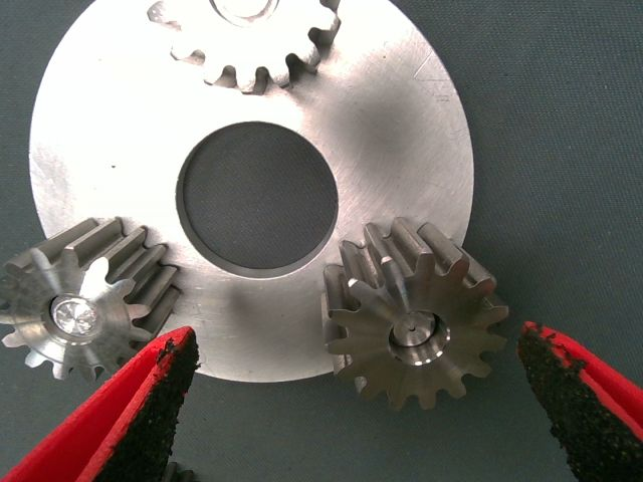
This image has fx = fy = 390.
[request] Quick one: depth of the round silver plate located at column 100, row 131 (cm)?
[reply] 11.1
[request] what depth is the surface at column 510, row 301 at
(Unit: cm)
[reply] 14.7
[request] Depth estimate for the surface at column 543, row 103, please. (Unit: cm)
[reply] 12.5
